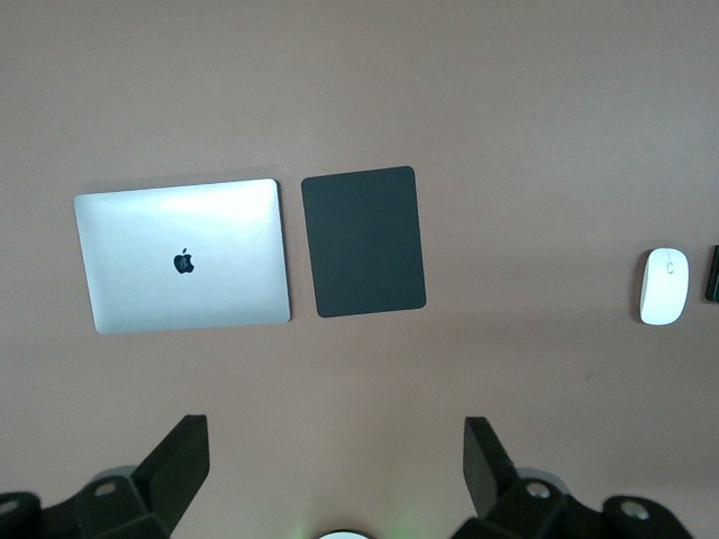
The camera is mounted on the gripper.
The estimate for the length of the mouse at (x=664, y=285) is 4.4 in.
A gripper closing on the mouse at (x=664, y=285) needs an opening of about 2.5 in.
In camera coordinates, the mouse at (x=664, y=285) has a depth of 24.2 in.
